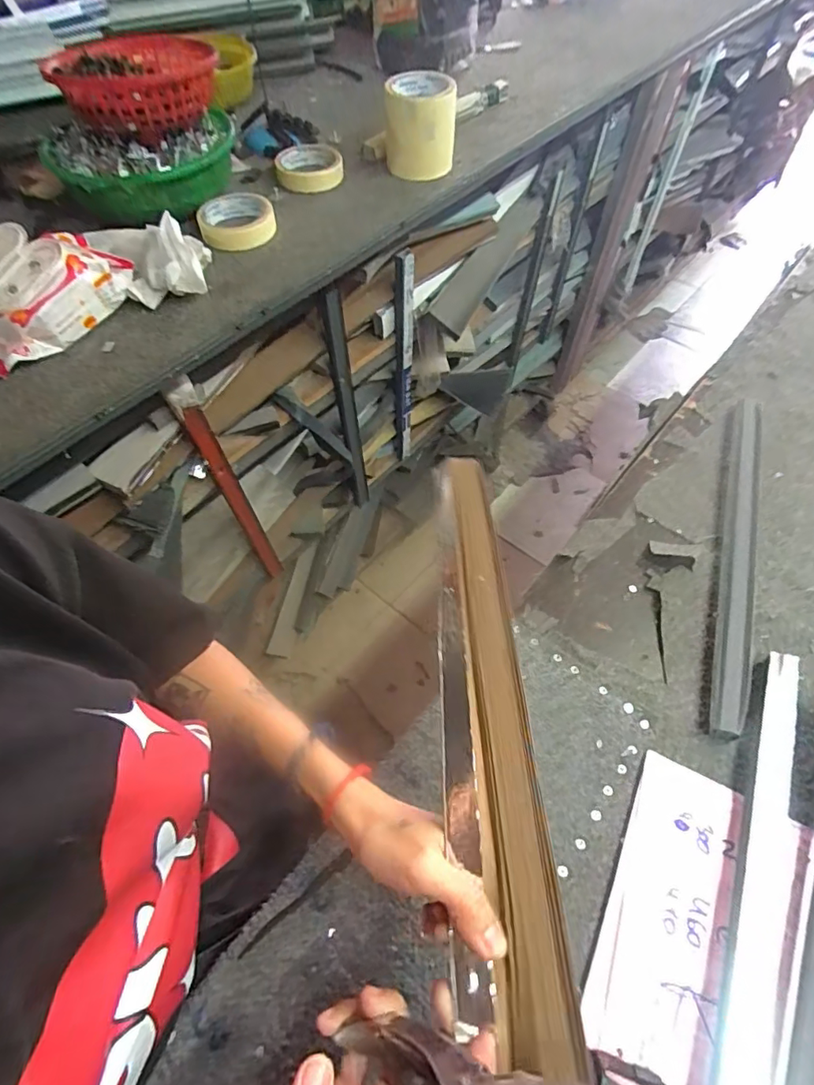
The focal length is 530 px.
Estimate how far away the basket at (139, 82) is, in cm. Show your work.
Opposite edges: (39, 69), (216, 69)
Physical span ≈ 19.9 cm
Span in the image = 216 − 39 = 177 px
Depth = focal length × physical span / span in the image = 530 × 19.9 / 177 = 59.6 cm
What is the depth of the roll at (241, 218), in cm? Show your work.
Opposite edges: (196, 222), (276, 222)
Physical span ≈ 9.9 cm
Span in the image = 276 − 196 = 80 px
Depth = focal length × physical span / span in the image = 530 × 9.9 / 80 = 65.6 cm
